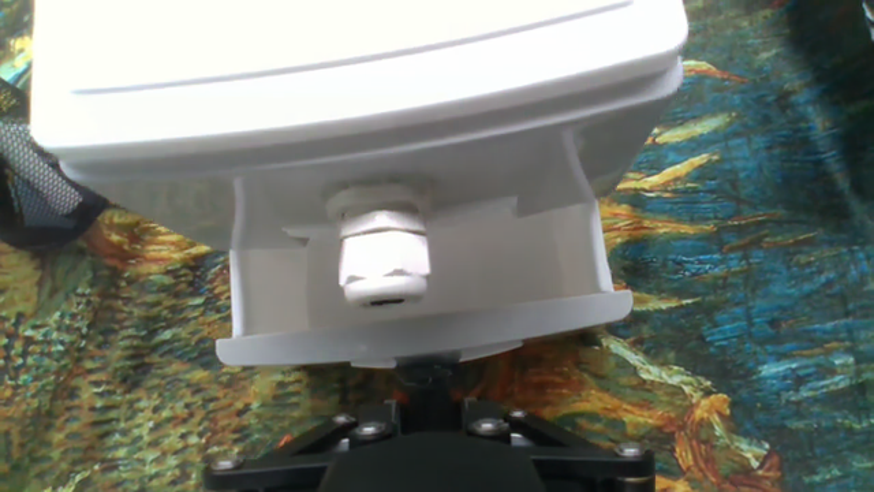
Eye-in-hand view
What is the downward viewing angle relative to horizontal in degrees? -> 77
